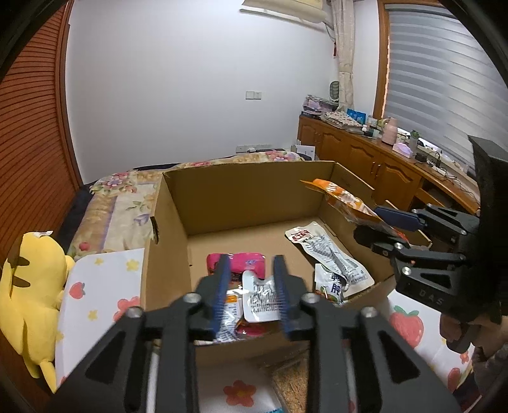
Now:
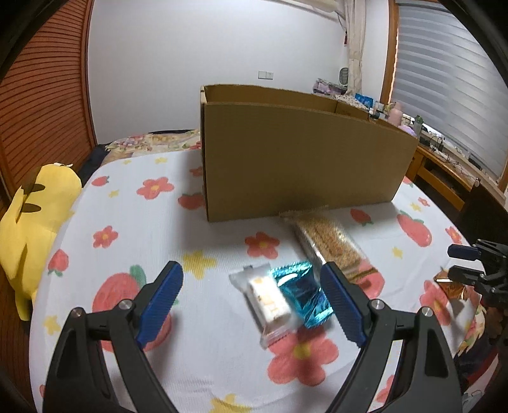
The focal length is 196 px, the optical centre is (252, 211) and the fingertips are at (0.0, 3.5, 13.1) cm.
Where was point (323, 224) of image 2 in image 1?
[298, 378]
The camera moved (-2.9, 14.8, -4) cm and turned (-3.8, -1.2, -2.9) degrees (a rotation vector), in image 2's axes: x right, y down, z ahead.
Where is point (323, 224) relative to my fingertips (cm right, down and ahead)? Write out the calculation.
In image 1: (298, 378)
Lens distortion: too large to triangulate
Depth ≈ 18.9 cm
Right of the camera ≈ 7.2 cm
Down from the camera ≈ 1.4 cm
From the fingertips = (right, down, depth) − fingertips = (7.2, 1.4, 18.9) − (0.0, 3.5, 13.1) = (7.2, -2.1, 5.8) cm
If I closed now, would that point be between the fingertips? no
